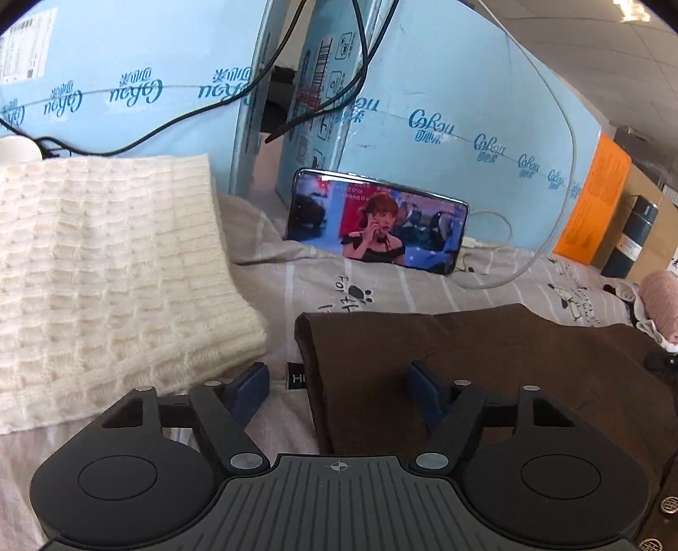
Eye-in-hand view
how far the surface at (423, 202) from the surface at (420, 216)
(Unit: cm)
1.3 centimetres
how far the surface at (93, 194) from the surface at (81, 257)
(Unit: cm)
5.4 centimetres
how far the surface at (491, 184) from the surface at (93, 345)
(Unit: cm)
38.0 centimetres
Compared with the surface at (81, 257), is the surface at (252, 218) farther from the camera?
Yes
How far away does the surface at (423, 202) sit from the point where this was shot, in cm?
25.9 centimetres
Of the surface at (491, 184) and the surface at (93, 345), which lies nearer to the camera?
The surface at (93, 345)
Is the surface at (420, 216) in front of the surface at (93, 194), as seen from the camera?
No
